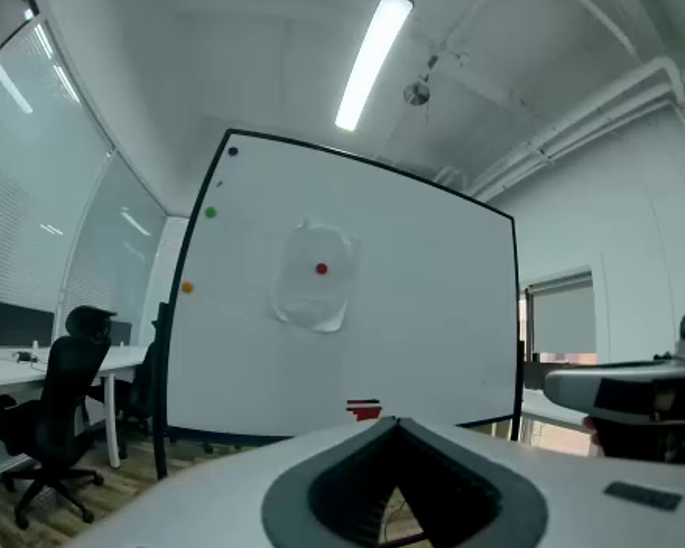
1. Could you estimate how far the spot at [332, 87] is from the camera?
2.20 metres or so.
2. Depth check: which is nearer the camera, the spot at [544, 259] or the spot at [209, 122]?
That would be the spot at [544, 259].
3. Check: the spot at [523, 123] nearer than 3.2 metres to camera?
yes
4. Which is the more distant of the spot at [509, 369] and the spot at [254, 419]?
Farther: the spot at [509, 369]
